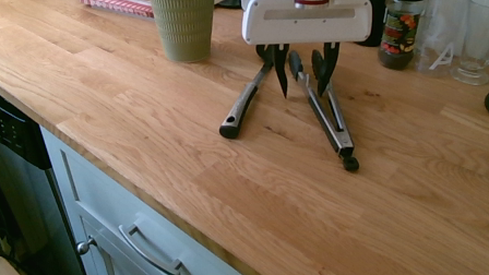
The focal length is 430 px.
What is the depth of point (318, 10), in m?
0.64
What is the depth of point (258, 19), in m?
0.64
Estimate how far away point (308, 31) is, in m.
0.65
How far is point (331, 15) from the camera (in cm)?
64.9
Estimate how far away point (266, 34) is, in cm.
64.7
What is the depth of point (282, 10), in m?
0.64
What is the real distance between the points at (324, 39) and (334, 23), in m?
0.03
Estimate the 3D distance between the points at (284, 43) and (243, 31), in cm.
6.7
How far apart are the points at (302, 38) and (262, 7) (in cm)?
8.0
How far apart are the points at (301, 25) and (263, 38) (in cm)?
6.1
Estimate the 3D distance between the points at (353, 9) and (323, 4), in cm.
5.2
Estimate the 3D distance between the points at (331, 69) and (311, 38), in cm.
6.7
